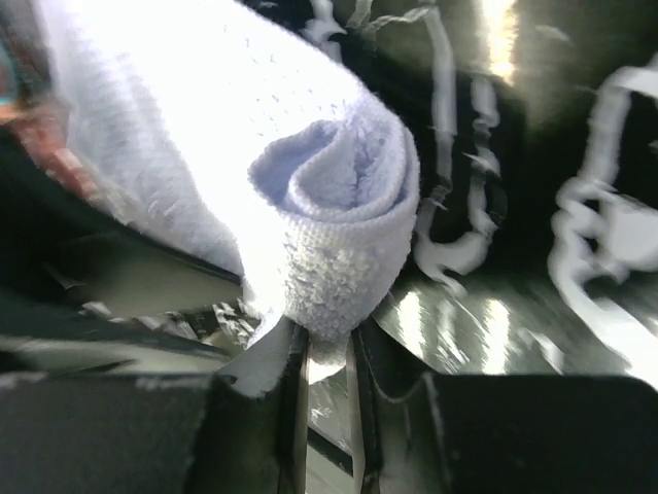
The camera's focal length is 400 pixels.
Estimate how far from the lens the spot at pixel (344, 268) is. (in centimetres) Approximately 9.6 centimetres.
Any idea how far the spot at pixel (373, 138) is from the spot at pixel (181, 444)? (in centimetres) 8.3 centimetres
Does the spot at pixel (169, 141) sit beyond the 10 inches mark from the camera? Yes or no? No
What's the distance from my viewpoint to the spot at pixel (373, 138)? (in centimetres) Its depth is about 10.0 centimetres.
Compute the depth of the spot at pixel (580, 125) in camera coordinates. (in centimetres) I'd estimate 7.8 centimetres.
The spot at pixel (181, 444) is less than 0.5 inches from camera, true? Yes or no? No
